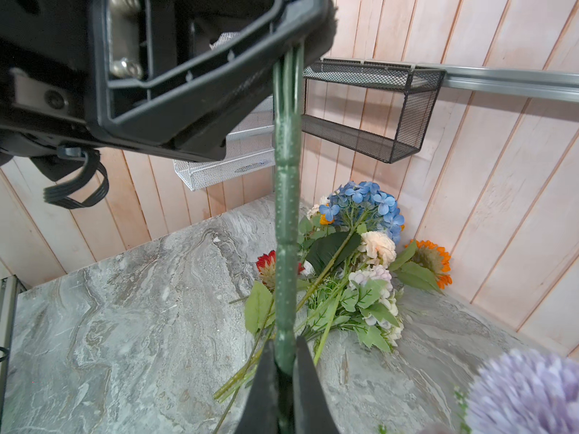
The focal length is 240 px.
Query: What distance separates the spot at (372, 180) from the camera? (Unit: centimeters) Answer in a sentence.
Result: The spot at (372, 180) appears at a camera distance of 62.3 cm.
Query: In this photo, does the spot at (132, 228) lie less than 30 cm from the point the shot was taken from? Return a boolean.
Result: false
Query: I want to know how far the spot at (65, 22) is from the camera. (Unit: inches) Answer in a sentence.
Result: Along the camera's viewing axis, the spot at (65, 22) is 3.0 in out.
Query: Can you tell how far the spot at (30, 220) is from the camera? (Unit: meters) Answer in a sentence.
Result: Along the camera's viewing axis, the spot at (30, 220) is 0.497 m out.
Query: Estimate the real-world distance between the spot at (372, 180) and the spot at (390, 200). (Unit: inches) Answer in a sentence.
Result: As the crow flies, the spot at (372, 180) to the spot at (390, 200) is 4.6 in.
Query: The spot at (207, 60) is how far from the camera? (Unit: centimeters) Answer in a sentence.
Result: The camera is separated from the spot at (207, 60) by 7.3 cm.
